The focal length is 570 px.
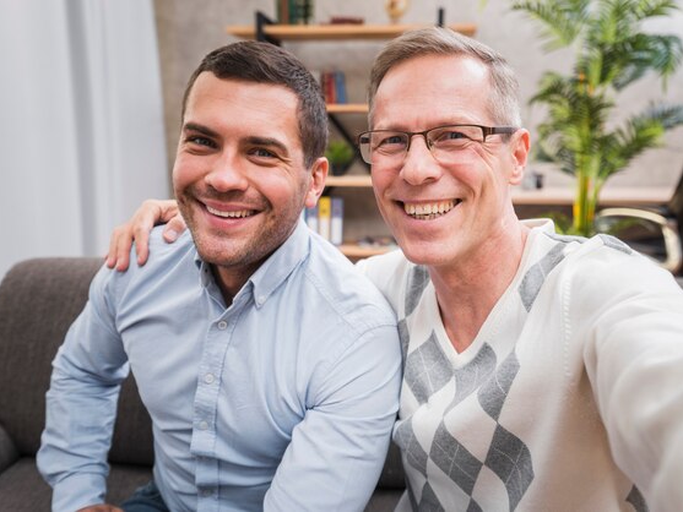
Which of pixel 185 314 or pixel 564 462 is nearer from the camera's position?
pixel 564 462

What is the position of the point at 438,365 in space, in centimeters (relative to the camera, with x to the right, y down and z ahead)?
(15, 17, 89)

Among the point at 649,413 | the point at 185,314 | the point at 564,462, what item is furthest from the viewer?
the point at 185,314

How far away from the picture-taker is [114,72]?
3.11m

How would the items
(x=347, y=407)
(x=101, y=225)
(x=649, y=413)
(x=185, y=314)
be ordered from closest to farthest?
(x=649, y=413), (x=347, y=407), (x=185, y=314), (x=101, y=225)

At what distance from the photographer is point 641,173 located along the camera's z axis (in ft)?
11.9

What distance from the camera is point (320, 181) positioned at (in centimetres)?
110

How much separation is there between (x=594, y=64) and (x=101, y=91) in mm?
2375

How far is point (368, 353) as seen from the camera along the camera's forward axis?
0.93m

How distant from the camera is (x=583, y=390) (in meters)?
0.71

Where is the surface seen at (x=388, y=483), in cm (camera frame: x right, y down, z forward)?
(11, 54, 136)

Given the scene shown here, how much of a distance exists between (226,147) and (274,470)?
0.57 metres

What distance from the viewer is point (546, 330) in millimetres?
742

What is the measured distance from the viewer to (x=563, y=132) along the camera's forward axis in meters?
2.47

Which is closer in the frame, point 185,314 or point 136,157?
point 185,314

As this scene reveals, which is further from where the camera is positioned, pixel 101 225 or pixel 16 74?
pixel 101 225

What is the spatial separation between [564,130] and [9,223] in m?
2.41

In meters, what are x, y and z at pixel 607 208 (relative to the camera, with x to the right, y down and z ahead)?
(1.40, -0.25, 2.98)

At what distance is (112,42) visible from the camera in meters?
3.11

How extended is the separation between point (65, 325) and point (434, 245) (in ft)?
3.37

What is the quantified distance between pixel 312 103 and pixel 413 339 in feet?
1.49

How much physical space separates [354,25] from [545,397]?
2.87 metres

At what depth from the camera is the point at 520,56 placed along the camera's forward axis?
3617mm
